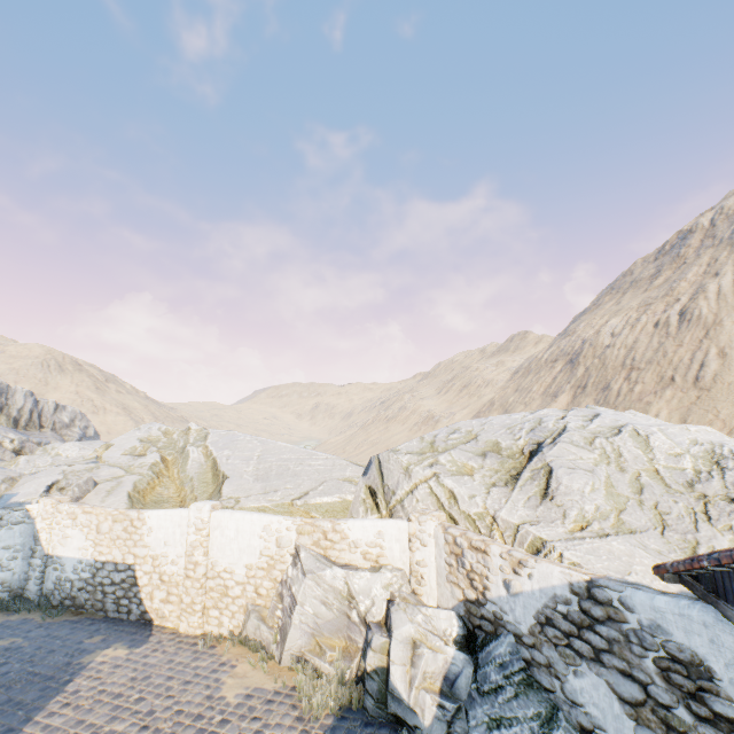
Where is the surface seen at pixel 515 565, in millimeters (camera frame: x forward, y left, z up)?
(6145, -2487, -3331)

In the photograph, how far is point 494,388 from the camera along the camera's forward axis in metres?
75.4

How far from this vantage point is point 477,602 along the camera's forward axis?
22.4 feet

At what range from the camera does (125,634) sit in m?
9.72

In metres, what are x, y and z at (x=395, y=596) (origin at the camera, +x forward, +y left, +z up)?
(7.95, -0.61, -4.98)

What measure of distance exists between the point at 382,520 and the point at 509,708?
4.01m

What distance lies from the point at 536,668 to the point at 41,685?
9.86 meters

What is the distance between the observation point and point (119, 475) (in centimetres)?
1748

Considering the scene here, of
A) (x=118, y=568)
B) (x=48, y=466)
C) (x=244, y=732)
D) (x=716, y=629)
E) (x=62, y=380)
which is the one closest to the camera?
(x=716, y=629)

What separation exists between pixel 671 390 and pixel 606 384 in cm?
789

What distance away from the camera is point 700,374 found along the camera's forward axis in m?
32.2

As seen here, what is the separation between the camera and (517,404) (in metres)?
54.6

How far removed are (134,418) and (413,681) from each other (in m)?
77.8

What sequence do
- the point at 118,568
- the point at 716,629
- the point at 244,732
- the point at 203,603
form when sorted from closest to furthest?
the point at 716,629 < the point at 244,732 < the point at 203,603 < the point at 118,568

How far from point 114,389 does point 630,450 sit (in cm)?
9091

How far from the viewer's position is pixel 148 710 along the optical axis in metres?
6.90

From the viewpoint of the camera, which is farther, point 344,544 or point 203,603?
point 203,603

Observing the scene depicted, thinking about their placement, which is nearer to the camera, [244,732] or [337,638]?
[244,732]

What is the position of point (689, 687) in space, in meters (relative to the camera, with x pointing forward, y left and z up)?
(3.98, -3.50, -3.48)

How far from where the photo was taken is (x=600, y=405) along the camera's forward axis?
128 ft

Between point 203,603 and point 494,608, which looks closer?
point 494,608

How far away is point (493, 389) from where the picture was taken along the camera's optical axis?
2953 inches

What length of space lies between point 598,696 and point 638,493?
5.38 meters
